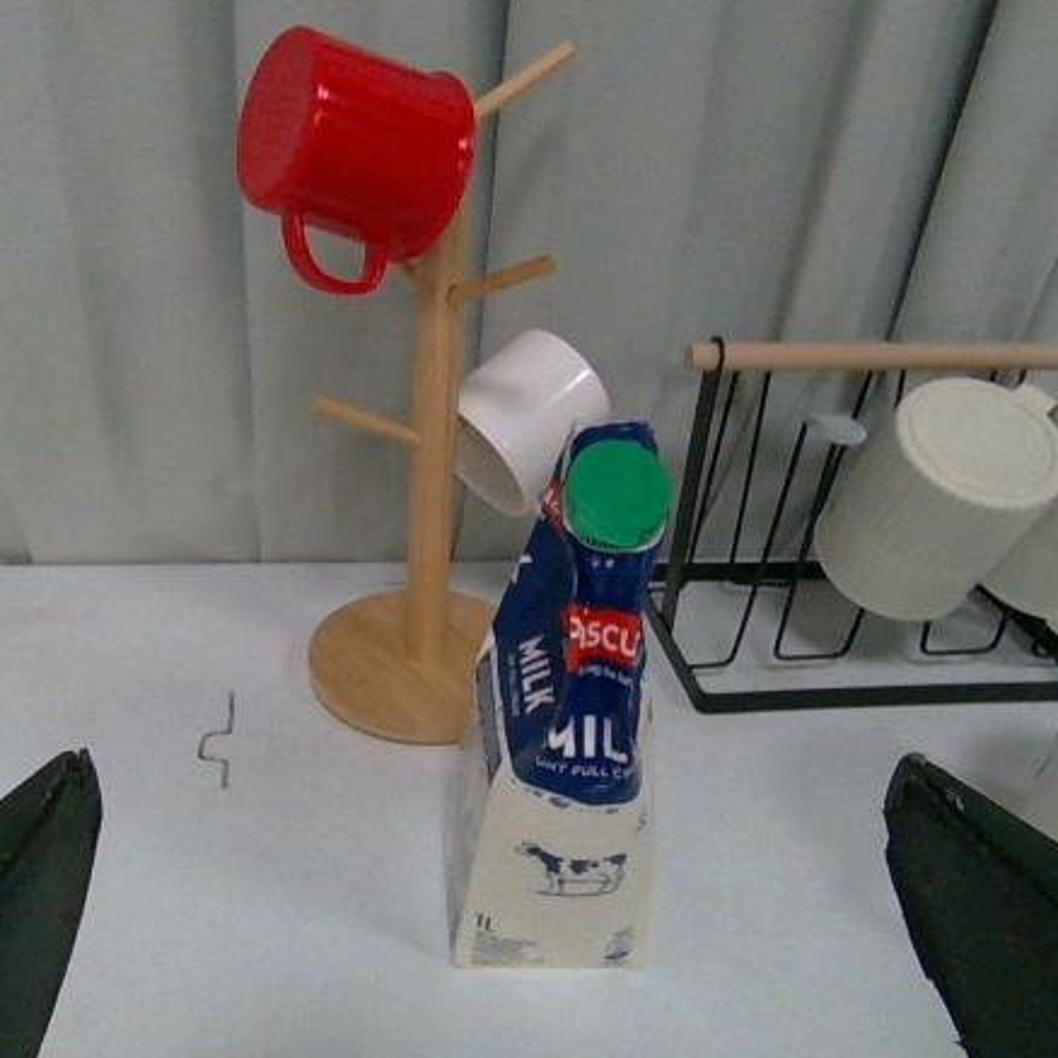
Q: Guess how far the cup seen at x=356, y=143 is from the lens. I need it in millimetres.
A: around 335 millimetres
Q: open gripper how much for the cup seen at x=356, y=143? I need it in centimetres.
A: around 8.8 centimetres
